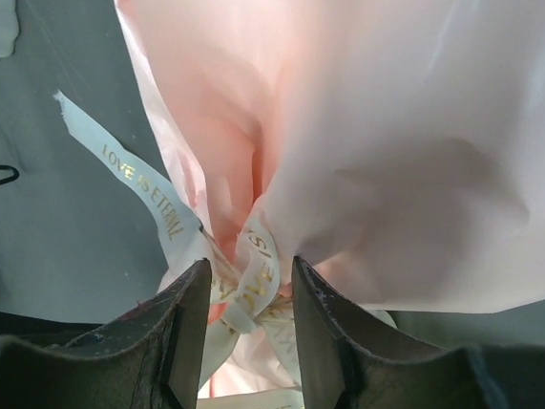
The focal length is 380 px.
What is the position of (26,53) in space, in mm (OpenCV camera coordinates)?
(-187, -114, 278)

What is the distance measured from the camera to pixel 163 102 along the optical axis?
15.2 cm

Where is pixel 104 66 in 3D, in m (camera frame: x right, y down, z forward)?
(-0.110, -0.090, 0.243)

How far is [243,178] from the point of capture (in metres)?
0.171

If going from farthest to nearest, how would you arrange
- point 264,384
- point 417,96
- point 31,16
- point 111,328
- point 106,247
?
point 106,247 > point 31,16 > point 264,384 > point 417,96 > point 111,328

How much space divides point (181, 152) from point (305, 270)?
0.078m

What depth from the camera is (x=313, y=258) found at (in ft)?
0.512

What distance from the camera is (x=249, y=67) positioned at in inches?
5.85

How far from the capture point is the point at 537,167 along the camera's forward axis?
0.410 feet

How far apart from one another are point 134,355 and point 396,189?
113 mm

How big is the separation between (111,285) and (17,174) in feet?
0.445

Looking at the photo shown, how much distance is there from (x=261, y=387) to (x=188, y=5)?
181 millimetres

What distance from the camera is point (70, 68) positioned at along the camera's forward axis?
25.9 cm

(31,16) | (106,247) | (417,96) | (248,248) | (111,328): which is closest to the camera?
(111,328)

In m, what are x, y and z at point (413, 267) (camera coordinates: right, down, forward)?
(0.055, 0.025, 0.147)

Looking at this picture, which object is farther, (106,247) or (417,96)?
(106,247)

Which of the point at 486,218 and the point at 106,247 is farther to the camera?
the point at 106,247

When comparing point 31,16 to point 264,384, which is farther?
point 31,16

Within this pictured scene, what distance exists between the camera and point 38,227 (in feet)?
1.156

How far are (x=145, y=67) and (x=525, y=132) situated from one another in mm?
138

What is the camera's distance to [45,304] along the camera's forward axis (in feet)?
1.313

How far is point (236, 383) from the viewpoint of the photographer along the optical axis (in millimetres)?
208

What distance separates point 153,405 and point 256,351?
12.0 cm
